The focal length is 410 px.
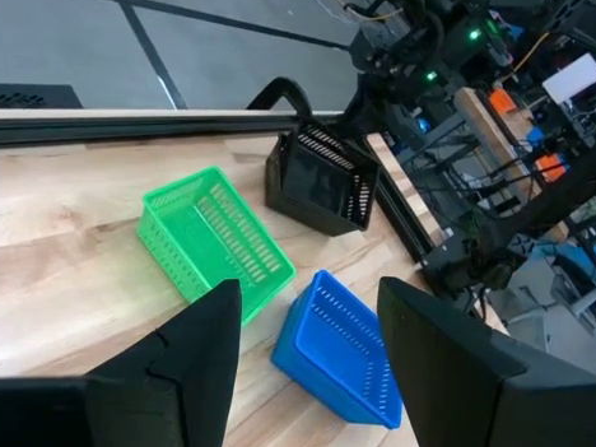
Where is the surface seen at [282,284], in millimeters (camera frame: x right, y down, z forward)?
(-18, 64, 435)

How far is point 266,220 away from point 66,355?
0.994 ft

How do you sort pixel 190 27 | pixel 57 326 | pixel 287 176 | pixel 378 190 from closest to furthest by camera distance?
pixel 57 326 → pixel 287 176 → pixel 378 190 → pixel 190 27

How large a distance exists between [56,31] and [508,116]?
2.195 m

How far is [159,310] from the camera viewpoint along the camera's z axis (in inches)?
15.33

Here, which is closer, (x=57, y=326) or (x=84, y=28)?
(x=57, y=326)

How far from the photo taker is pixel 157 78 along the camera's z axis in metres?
1.836

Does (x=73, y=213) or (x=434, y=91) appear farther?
(x=434, y=91)

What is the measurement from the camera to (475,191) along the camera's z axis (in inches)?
124.24

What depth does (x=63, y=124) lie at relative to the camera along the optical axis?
1.314ft

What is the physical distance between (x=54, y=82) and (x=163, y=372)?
5.632ft

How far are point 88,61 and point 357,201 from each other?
4.763 feet

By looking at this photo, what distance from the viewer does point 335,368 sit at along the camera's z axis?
493 millimetres

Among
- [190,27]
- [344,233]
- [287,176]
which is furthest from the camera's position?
[190,27]

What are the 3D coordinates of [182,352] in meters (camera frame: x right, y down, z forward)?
(-0.019, 0.021, 0.065)

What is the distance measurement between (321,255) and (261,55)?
2.330 m

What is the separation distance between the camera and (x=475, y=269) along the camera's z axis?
73.7cm

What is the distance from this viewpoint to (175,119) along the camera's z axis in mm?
508

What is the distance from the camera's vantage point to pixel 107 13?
181.8 cm

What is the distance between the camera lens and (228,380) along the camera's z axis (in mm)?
88

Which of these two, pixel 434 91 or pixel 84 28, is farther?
pixel 84 28

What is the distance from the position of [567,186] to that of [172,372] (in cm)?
68.4

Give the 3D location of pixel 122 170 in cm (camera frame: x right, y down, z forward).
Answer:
(-19.2, -5.8, 43.8)
